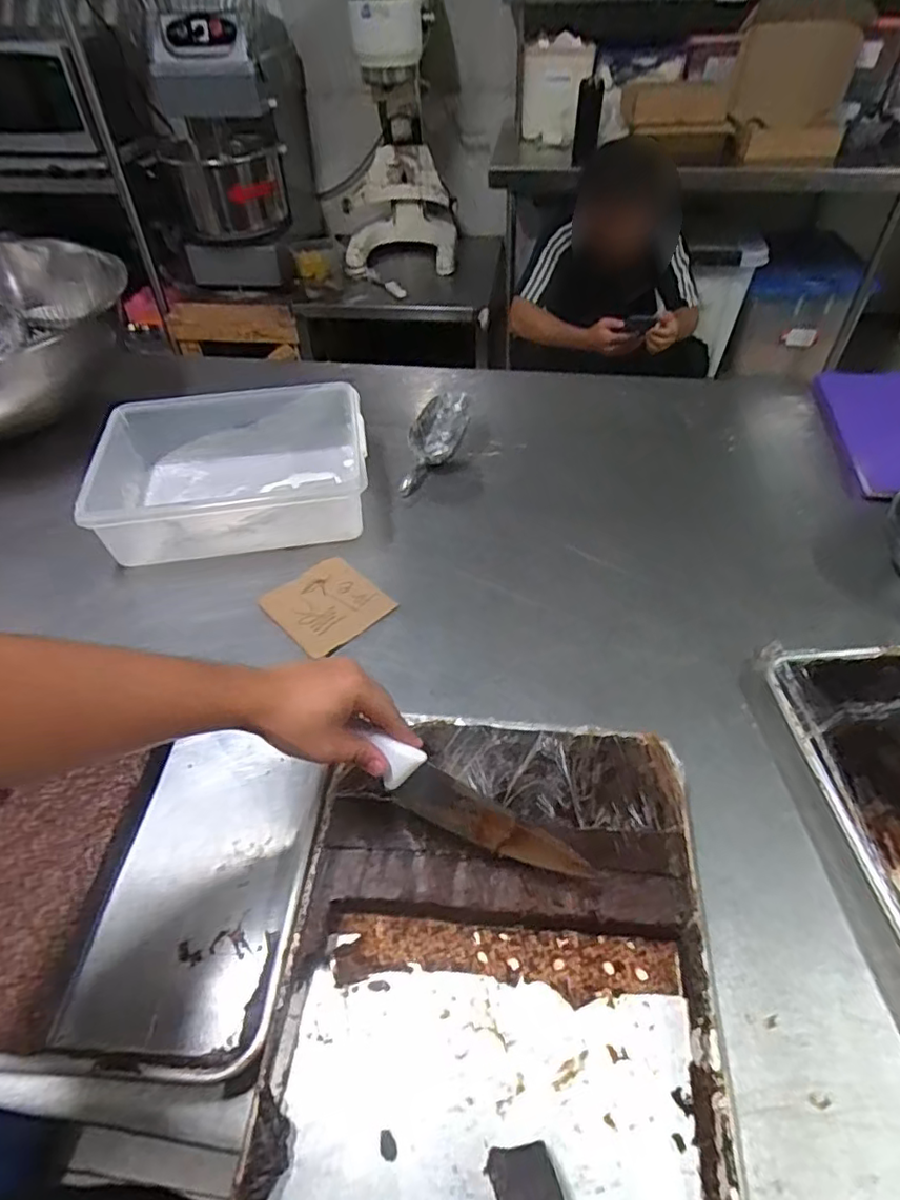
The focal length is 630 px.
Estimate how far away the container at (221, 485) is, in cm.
88.1
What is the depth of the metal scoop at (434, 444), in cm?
97.3
